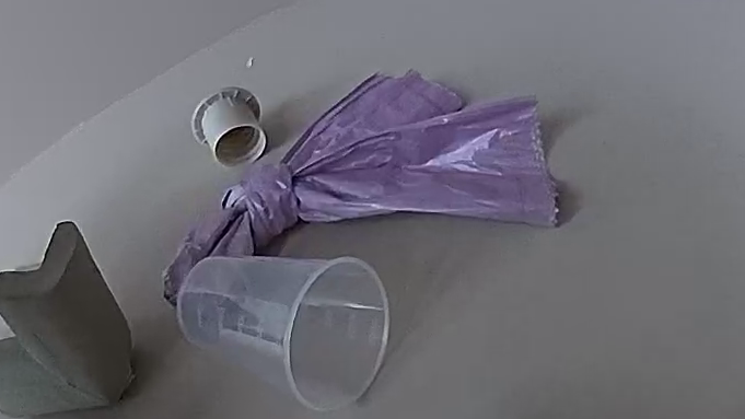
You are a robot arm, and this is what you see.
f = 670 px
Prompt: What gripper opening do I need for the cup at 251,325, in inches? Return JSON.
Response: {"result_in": 1.4}

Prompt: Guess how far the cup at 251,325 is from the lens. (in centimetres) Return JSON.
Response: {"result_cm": 17.3}

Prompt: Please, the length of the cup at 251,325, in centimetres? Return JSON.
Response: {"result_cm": 6.3}

